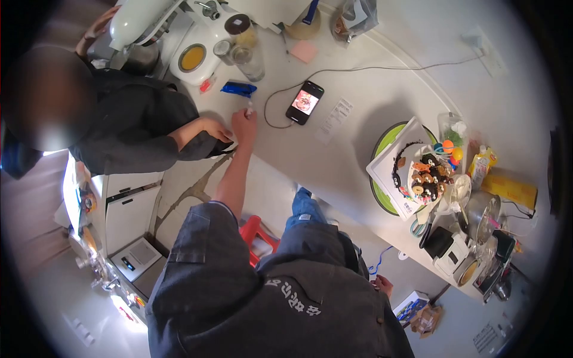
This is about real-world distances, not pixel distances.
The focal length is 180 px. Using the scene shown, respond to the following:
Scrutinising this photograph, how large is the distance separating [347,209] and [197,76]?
2.450ft

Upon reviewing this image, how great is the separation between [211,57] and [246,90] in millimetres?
217

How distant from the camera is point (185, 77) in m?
0.571

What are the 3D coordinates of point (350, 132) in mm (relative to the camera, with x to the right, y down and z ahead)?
(230, -140, 578)

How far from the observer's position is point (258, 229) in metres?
1.368

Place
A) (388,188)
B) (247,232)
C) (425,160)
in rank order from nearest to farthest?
1. (425,160)
2. (388,188)
3. (247,232)

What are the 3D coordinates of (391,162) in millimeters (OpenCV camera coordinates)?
(303, -31, 445)

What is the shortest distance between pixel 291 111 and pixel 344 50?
0.318 metres

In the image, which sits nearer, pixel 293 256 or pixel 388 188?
pixel 293 256

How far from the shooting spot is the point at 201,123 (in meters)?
0.556

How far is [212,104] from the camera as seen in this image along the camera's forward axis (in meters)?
0.619

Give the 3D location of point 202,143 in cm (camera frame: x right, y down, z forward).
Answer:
(-31.0, -11.8, 66.1)

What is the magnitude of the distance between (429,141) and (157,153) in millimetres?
810

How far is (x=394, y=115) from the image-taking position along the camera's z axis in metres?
0.548

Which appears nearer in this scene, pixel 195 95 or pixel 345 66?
pixel 345 66

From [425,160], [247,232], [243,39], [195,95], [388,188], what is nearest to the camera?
[425,160]

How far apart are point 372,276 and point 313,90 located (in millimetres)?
1870

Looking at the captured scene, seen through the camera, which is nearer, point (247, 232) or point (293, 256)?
point (293, 256)

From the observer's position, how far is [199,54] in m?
0.542

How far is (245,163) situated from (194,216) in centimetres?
21.1

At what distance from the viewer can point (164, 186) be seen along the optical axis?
5.072 feet

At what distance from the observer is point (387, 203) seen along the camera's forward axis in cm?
47.8

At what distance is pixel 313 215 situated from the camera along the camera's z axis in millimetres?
634
